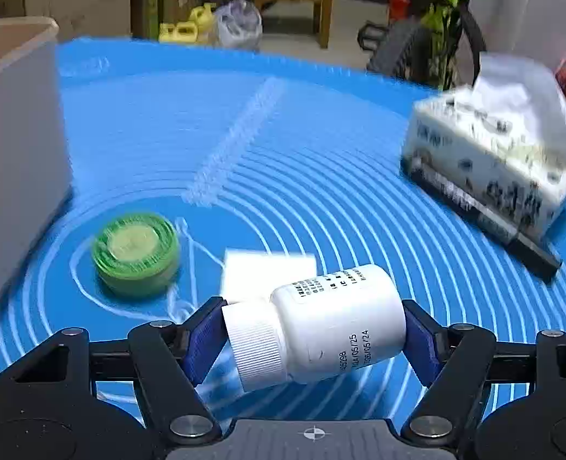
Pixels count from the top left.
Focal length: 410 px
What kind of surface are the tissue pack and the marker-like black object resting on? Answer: A blue tabletop with pale curved lines
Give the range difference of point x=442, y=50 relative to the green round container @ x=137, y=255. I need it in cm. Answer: 50.4 cm
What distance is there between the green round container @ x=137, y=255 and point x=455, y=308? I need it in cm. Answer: 17.7 cm
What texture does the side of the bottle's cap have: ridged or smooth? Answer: Ridged
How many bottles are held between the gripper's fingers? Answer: One bottle
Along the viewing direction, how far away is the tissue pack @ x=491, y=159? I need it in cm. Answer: 25.4 cm
